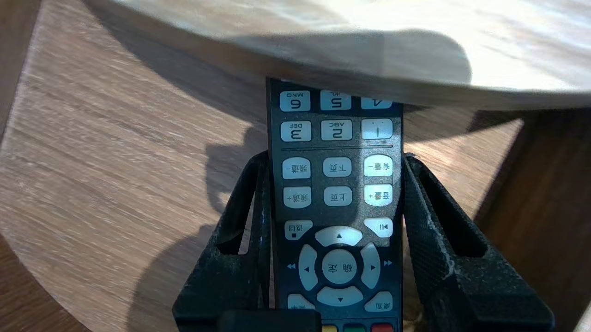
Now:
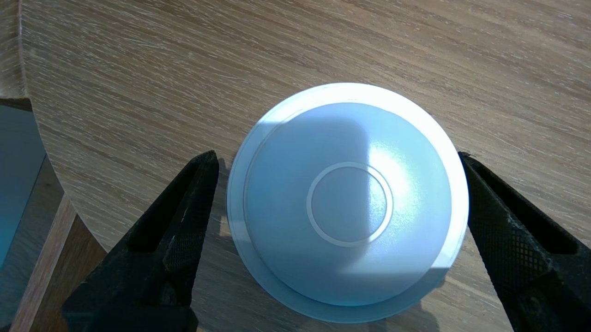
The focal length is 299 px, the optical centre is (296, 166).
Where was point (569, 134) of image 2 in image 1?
out of view
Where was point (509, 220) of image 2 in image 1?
on the gripper
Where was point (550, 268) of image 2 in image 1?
on the gripper
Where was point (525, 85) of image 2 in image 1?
out of view
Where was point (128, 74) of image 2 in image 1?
out of view
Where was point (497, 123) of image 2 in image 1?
out of view
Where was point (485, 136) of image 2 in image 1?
out of view
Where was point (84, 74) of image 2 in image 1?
out of view
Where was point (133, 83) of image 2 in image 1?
out of view
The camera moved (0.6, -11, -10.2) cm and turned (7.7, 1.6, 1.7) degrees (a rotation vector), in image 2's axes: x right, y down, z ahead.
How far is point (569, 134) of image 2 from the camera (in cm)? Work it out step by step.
In image 1: out of view, so can't triangulate
Depth ≈ 14.4 cm
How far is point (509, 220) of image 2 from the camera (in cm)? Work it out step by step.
In image 1: it moves with the camera, so can't triangulate
Depth ≈ 7.8 cm
